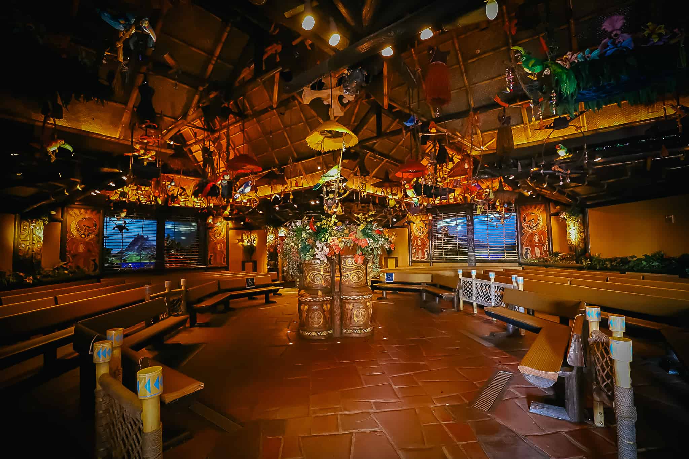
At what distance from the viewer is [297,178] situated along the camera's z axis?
415 inches

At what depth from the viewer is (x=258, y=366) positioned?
12.2ft

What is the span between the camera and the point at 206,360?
12.9 ft

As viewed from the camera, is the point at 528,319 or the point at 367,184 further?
the point at 367,184

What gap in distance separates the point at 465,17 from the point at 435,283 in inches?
306

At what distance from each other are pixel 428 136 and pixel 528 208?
242 inches

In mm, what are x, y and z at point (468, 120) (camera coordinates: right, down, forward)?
(2830, -2496, 6082)

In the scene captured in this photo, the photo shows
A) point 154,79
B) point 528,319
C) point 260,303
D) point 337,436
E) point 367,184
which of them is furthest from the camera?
point 367,184

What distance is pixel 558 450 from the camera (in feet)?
6.77

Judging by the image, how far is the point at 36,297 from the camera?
4461mm

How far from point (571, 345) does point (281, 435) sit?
267cm

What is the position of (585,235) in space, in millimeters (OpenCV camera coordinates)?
(8451, 224, 9328)

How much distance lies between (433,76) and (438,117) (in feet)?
10.3

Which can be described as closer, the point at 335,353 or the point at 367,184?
the point at 335,353

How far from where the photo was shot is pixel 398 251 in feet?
46.1

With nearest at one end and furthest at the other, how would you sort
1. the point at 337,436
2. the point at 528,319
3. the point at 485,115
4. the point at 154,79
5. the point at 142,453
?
the point at 142,453 → the point at 337,436 → the point at 528,319 → the point at 154,79 → the point at 485,115

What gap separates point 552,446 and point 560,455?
10 cm

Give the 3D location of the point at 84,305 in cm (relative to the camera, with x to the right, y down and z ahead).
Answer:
(-362, 106, 371)

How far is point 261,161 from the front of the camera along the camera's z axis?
1009 cm

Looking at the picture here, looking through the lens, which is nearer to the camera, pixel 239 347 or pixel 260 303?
pixel 239 347

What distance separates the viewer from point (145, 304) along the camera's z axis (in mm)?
3922

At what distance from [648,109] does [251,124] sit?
1026 centimetres

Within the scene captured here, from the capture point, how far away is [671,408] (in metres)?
2.58
